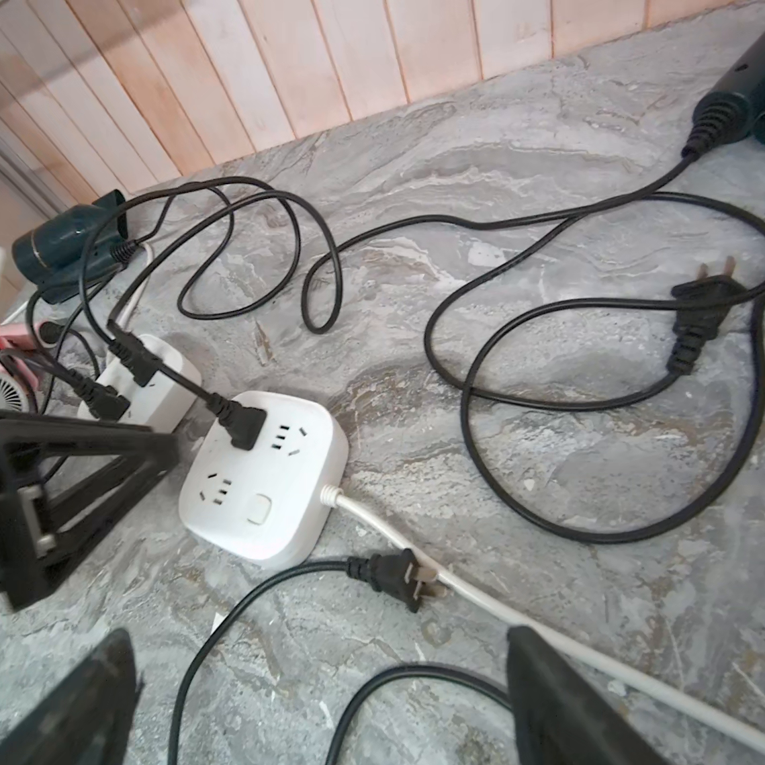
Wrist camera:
Q: Gripper aimed at the black plug at (397,575), within 4 centimetres?
A: no
Q: How far does the arm still need to advance before the fingertips are even with the white power strip at (253,508) (cm)? No need to be exact.
A: 15 centimetres
Q: Please estimate how far the black plug at (397,575) lies ahead of the gripper tips along its pointing axis. Report lengths in cm. No need to be exact.
A: 10 centimetres
Q: Exercise: find the lateral displacement from the fingertips to the white power strip at (253,508). Report lengths in cm. No need to be exact.
A: 4 centimetres left
